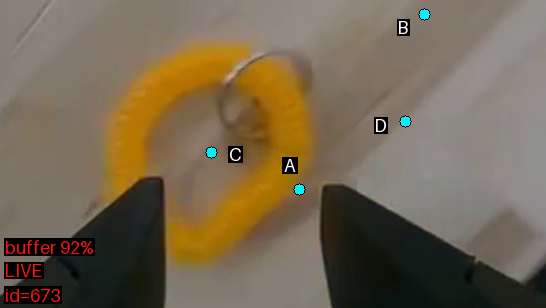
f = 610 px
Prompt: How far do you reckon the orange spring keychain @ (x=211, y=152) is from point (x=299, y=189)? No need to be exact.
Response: 31 mm

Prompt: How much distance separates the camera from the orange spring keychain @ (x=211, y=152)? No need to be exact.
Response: 175 mm

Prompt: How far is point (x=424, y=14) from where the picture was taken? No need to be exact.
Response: 185 mm

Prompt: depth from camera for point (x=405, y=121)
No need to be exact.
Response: 193 mm

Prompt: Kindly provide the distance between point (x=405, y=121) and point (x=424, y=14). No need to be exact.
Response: 33 mm

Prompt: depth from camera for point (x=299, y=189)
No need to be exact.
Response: 188 mm

